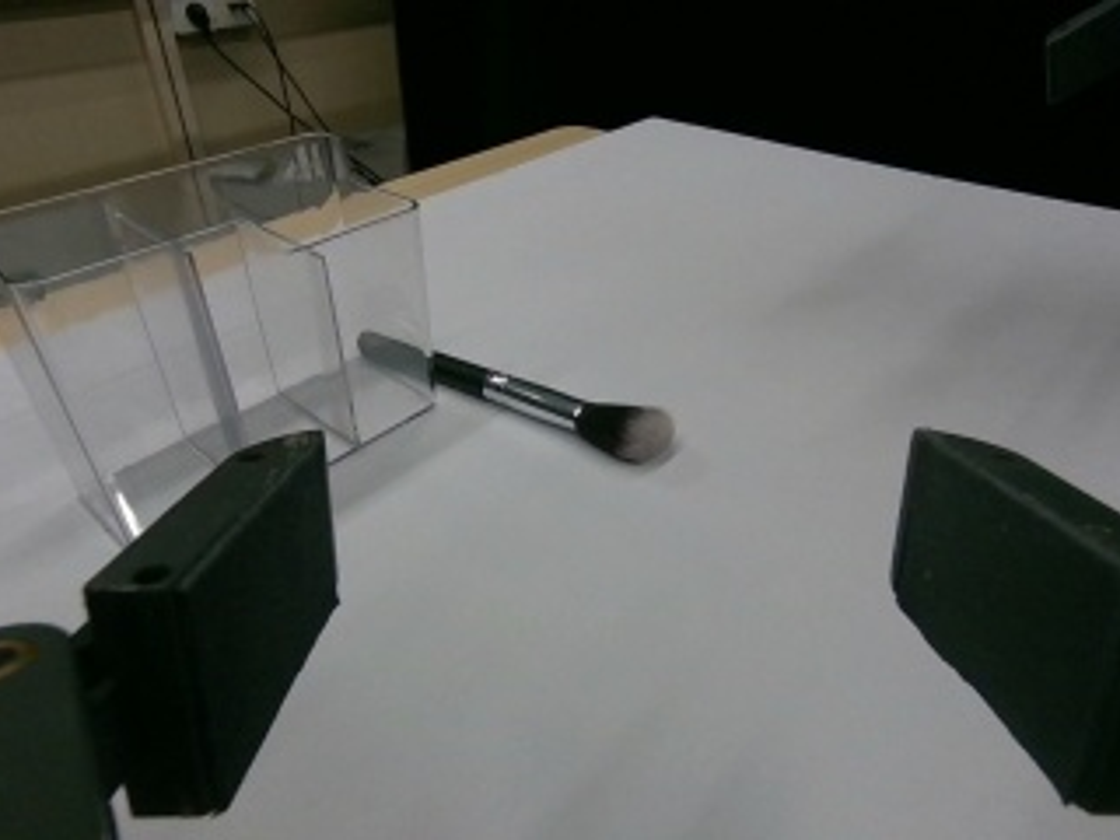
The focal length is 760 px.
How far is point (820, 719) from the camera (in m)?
0.202
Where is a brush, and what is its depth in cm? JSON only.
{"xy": [624, 428], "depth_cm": 28.5}
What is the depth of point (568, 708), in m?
0.203
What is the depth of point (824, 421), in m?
0.317
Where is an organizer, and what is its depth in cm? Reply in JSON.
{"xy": [183, 288], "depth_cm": 21.4}
